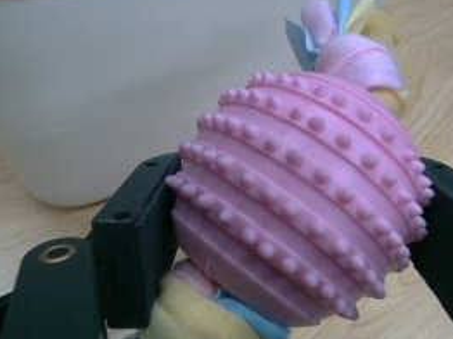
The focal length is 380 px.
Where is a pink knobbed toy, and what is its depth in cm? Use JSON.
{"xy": [301, 185], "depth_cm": 6.8}
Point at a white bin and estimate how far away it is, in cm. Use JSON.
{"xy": [90, 61], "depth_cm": 14.5}
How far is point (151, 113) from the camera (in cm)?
18.8
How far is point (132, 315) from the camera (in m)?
0.072
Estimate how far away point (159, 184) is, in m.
0.083
